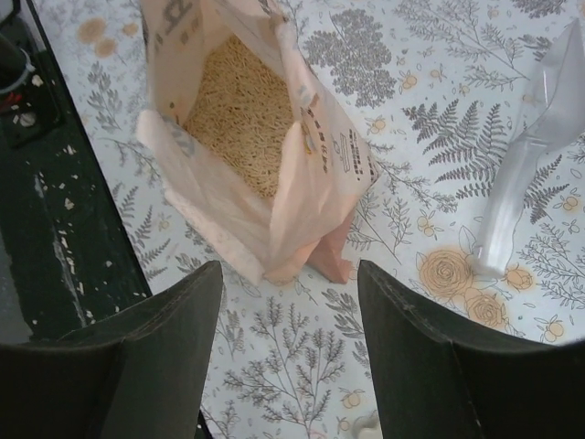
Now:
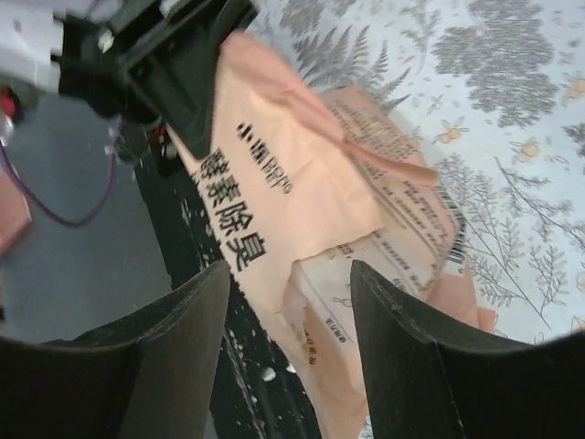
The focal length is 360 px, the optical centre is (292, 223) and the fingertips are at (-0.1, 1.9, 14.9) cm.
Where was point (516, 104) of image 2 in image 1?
[368, 90]
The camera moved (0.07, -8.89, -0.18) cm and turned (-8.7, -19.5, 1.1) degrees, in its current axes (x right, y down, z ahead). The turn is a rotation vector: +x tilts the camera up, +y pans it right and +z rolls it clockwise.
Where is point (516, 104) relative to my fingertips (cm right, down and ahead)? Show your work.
Match in image 1: (368, 90)
Lens distortion: small
Corrected for the turn = (368, 90) rotated by (8.7, 19.5, -1.1) degrees = (521, -7)
Disparity in y = -7 − 104 = -111 px
Pixels from centre = -7 − 223 = -230 px
Depth = (focal length × move down − pixels from centre × move ahead) ÷ disparity = (360 × (-8.89) − (-230) × (-0.18)) ÷ (-111) = (-3200.4 − 41.4) ÷ (-111) = -3241.8 ÷ (-111) = 29.2 cm
Right of the camera ≈ 18.4 cm
Down from the camera ≈ -9.8 cm
Offset = (right, down, depth) − fingertips = (18.4, -9.8, 29.2) − (-0.1, 1.9, 14.9) = (18.5, -11.7, 14.3) cm
If I closed now, would that point be between the fingertips? no
